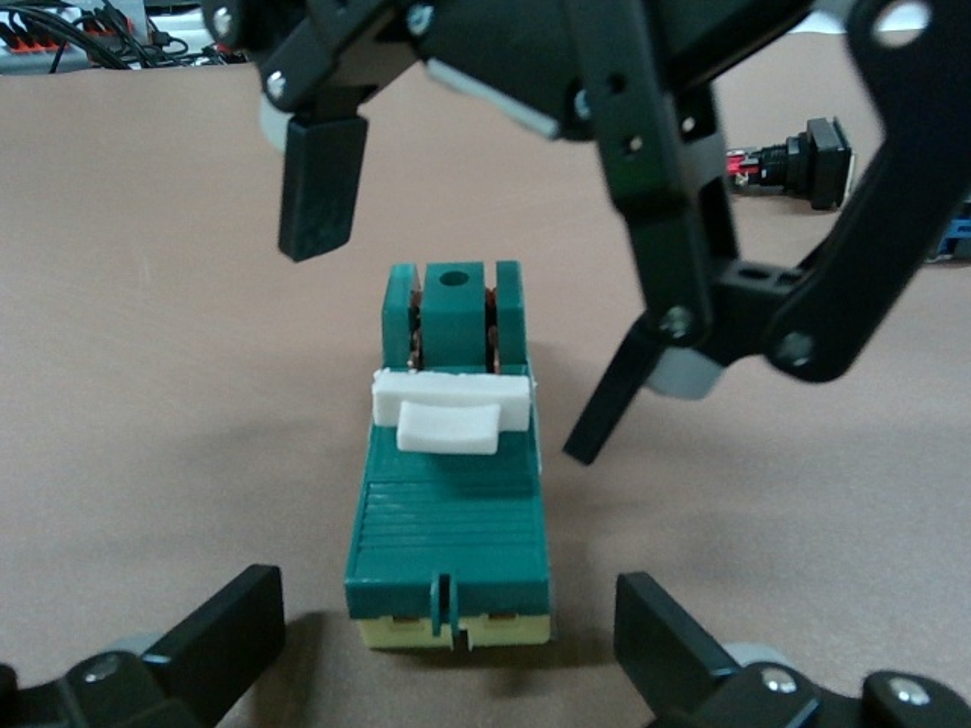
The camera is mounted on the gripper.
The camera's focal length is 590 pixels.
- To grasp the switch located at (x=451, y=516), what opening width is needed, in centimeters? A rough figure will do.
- 4 centimeters
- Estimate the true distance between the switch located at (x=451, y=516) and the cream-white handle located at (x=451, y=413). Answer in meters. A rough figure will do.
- 0.02 meters
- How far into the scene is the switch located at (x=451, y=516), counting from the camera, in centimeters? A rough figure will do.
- 13 centimeters
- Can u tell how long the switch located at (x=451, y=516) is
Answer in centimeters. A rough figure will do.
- 11 centimeters
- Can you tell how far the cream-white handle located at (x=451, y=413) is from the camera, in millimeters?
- 137 millimeters
